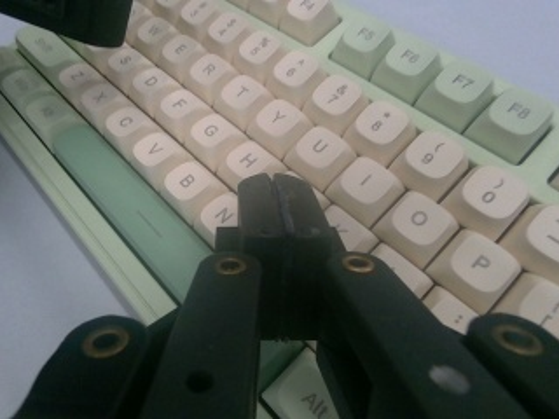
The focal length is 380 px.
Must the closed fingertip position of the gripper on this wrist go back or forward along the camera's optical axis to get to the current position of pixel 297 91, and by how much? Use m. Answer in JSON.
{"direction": "forward", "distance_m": 0.023}

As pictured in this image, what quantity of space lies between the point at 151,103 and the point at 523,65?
0.168m

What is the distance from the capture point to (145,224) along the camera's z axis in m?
0.118

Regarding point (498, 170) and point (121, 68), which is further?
point (121, 68)

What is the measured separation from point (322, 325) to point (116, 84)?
0.428 ft

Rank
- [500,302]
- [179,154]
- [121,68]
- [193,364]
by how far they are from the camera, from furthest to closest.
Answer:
1. [121,68]
2. [179,154]
3. [500,302]
4. [193,364]

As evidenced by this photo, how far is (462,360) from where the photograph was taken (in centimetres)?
5.3

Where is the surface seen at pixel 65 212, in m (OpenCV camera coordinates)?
(-0.078, 0.001, 0.131)

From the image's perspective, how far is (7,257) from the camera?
0.144 meters

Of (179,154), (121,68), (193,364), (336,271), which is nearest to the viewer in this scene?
(193,364)

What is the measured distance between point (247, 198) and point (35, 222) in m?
0.113

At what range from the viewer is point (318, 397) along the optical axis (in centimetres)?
9.3

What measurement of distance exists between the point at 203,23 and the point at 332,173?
8.9cm

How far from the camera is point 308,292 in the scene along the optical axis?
7.9cm

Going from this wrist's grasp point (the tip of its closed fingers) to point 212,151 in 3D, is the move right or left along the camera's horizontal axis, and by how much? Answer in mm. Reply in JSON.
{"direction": "left", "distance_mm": 21}

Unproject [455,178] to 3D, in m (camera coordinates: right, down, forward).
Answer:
(0.052, -0.009, 0.119)

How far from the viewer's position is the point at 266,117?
13.3 centimetres

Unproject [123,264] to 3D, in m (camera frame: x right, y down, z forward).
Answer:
(-0.050, 0.018, 0.118)

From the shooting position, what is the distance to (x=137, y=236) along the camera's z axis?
4.61 inches

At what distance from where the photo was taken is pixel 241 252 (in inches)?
3.08

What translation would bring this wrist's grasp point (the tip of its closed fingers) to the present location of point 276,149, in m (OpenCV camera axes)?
(0.001, -0.027, 0.018)

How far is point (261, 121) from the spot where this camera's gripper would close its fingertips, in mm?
43

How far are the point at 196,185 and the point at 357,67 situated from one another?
74 mm

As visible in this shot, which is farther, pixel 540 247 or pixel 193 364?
pixel 540 247

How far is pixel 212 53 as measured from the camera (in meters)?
0.155

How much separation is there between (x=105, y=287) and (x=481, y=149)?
0.138 meters

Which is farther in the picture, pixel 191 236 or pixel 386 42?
pixel 386 42
